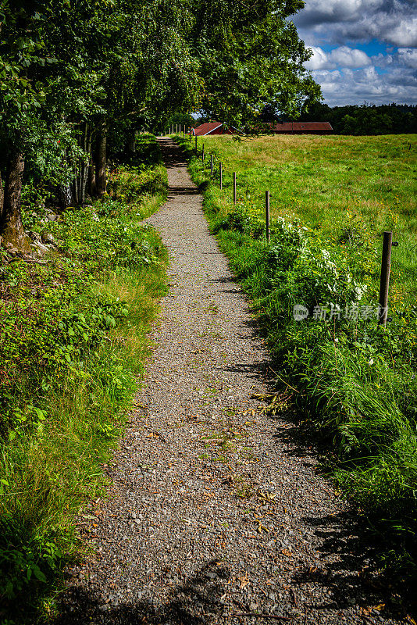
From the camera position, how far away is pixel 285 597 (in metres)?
2.64

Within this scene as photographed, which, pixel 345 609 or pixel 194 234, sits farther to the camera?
pixel 194 234

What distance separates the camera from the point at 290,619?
8.23 feet

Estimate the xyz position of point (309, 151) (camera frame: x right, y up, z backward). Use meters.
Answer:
(9.16, 14.60, -37.84)

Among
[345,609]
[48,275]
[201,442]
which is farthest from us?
[48,275]

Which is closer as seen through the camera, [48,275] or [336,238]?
[48,275]

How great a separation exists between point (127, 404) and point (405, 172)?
28.2m

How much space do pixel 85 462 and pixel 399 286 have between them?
22.6 feet

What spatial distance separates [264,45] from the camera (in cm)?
2050

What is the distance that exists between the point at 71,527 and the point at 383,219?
588 inches

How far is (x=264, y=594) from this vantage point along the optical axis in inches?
105

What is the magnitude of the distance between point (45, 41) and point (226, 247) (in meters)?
6.28

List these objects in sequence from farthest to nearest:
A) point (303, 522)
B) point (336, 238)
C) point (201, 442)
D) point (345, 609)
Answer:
point (336, 238) → point (201, 442) → point (303, 522) → point (345, 609)

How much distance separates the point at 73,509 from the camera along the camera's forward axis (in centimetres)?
320

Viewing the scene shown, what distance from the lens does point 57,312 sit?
541cm

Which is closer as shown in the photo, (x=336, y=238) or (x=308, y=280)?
(x=308, y=280)

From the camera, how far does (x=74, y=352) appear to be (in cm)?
507

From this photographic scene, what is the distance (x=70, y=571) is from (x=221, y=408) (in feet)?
7.64

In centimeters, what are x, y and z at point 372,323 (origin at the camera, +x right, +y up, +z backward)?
(209, -13, -532)

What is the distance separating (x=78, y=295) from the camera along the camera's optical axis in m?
6.26

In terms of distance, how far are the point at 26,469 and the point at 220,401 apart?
7.31 feet

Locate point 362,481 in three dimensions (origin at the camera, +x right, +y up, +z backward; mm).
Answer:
(1277, -1400, -3461)

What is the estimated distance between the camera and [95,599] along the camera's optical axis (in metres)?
2.63
